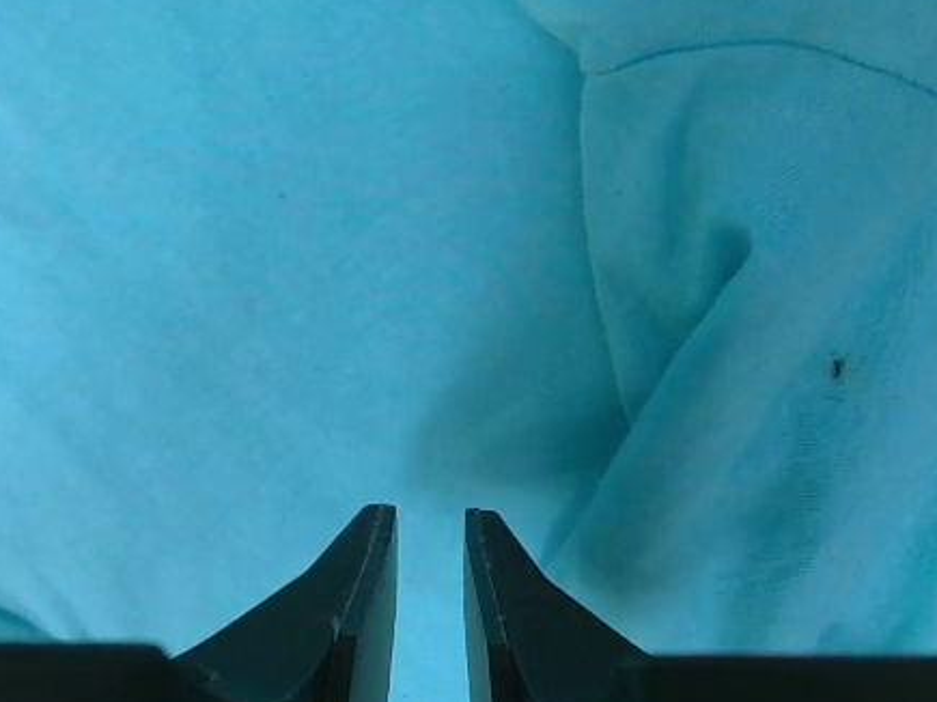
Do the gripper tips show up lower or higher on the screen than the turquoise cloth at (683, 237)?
Lower
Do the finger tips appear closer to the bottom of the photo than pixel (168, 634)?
No
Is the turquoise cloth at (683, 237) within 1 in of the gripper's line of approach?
No
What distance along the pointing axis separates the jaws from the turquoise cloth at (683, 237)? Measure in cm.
2
